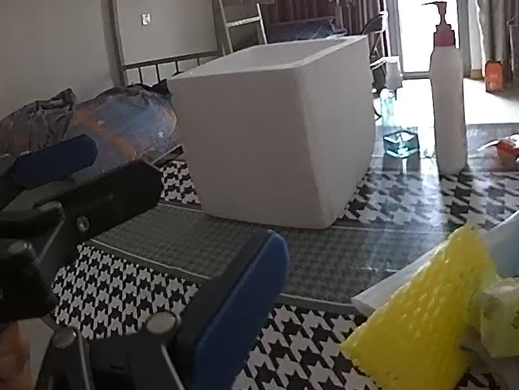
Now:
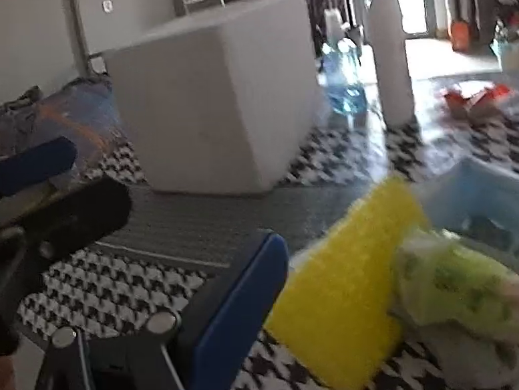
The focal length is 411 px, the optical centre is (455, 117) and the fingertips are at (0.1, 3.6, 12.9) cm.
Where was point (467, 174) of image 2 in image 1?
out of view
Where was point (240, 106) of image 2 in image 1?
[310, 147]
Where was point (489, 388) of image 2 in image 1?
out of view
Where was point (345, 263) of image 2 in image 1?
[424, 303]
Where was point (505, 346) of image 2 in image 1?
out of view
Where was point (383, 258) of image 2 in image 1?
[458, 300]
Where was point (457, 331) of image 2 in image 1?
out of view
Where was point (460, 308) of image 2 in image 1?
out of view
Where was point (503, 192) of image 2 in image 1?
out of view
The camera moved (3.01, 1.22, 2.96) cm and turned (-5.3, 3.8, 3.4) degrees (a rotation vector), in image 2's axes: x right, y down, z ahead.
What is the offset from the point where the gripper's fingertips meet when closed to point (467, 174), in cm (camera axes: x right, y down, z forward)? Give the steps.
Match in image 1: out of view, so can't triangulate
Depth by eye ≈ 27.8 cm
Right of the camera = (x − centre x) × depth ÷ focal length = (467 − 455) × 27.8 ÷ 411 = 0.8 cm
Down from the camera = (y − centre y) × depth ÷ focal length = (174 − 117) × 27.8 ÷ 411 = 3.9 cm
From the fingertips = (right, down, depth) − fingertips = (0.8, 3.9, 27.8) − (0.1, 3.6, 12.9) = (0.7, 0.3, 14.9) cm
Between the fingers? no
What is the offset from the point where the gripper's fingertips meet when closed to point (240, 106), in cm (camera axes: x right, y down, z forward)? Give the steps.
Match in image 1: (310, 147)
Lens distortion: too large to triangulate
Depth by eye ≈ 31.0 cm
Right of the camera ≈ -18.0 cm
Down from the camera ≈ -0.9 cm
From the fingertips = (right, down, depth) − fingertips = (-18.0, -0.9, 31.0) − (0.1, 3.6, 12.9) = (-18.1, -4.5, 18.1) cm
Between the fingers? no
